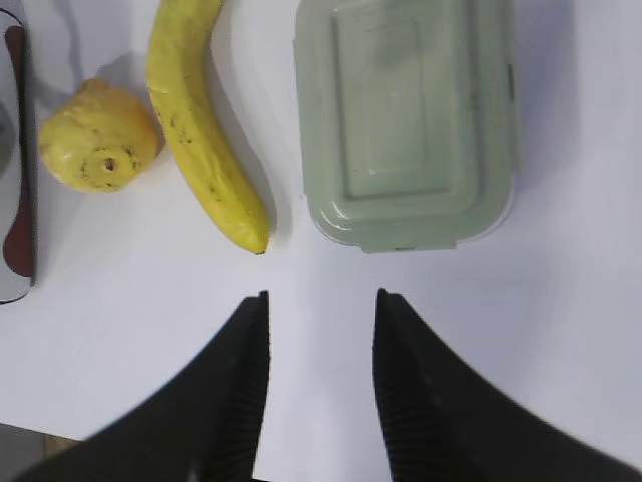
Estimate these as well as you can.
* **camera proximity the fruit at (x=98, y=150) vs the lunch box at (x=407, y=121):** The lunch box
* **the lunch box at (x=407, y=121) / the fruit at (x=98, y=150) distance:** 20.3 centimetres
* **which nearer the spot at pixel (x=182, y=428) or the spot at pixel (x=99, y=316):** The spot at pixel (x=182, y=428)
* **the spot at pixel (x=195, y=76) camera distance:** 32.4 centimetres
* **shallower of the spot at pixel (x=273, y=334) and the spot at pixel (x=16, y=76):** The spot at pixel (x=273, y=334)
